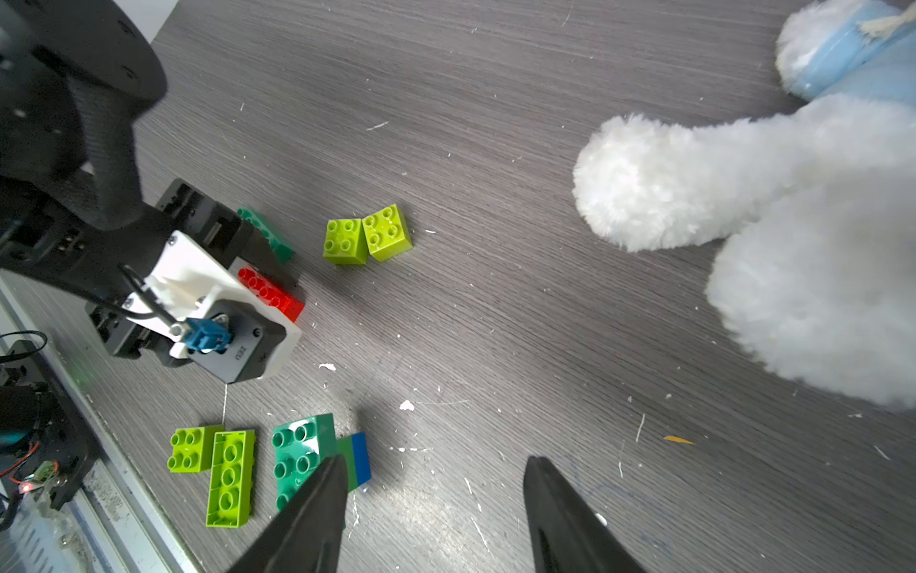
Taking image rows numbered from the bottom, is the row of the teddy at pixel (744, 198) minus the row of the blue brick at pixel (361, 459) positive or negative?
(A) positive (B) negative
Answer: A
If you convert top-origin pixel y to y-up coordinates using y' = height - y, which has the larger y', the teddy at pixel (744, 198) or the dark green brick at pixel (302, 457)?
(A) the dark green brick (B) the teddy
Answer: B
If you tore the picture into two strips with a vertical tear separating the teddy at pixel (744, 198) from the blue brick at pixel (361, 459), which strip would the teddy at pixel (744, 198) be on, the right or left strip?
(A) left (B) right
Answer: B
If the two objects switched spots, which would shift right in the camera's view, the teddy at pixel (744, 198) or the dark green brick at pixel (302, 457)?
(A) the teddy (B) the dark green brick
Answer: B
